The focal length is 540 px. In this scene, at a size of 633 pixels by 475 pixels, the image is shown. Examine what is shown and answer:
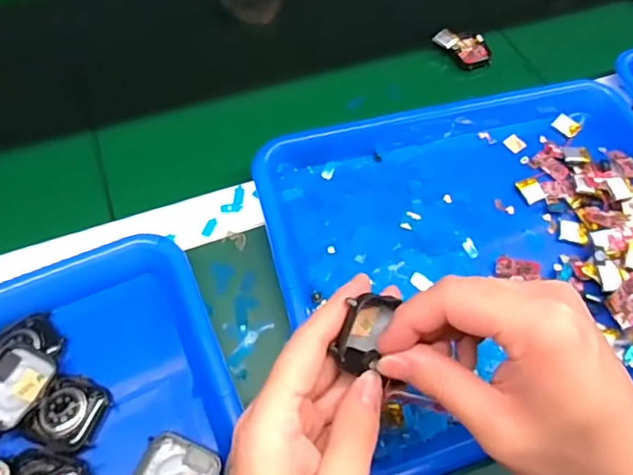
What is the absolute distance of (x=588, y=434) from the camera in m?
0.216

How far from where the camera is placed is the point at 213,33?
108.2 centimetres

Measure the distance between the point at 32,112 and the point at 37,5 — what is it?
191 millimetres

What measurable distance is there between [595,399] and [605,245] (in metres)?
0.211

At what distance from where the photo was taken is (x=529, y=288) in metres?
0.233

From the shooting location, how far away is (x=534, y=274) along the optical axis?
384mm

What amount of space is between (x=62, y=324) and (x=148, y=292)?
55 mm

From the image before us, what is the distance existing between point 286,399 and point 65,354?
19.6cm

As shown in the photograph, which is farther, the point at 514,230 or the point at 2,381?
the point at 514,230

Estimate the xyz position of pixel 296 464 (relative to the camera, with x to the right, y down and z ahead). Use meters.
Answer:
(-0.007, 0.087, 0.230)

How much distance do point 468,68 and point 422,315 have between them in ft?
1.124

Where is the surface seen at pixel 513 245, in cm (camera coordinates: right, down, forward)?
(15.1, 0.5, 40.9)

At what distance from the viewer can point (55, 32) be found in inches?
38.23

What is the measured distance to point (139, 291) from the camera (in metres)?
0.380

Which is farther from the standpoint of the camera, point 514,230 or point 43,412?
point 514,230

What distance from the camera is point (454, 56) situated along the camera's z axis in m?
0.506

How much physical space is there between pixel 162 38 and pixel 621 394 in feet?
3.444

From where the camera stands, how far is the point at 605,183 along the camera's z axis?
414 millimetres

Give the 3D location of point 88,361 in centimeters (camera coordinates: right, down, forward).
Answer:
(-14.3, 7.6, 36.8)

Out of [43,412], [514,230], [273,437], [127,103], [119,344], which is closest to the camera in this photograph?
[273,437]

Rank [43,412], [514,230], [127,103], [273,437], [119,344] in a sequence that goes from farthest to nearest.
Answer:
[127,103], [514,230], [119,344], [43,412], [273,437]

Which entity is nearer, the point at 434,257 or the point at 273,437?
the point at 273,437

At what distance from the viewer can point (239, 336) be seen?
377 mm
